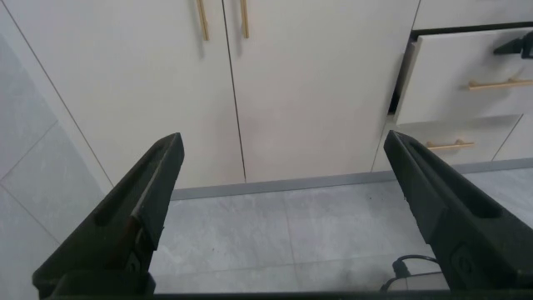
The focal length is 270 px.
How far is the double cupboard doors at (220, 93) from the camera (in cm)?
65.8
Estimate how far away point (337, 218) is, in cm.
88.0
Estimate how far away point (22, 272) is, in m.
0.52
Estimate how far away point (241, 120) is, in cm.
71.7
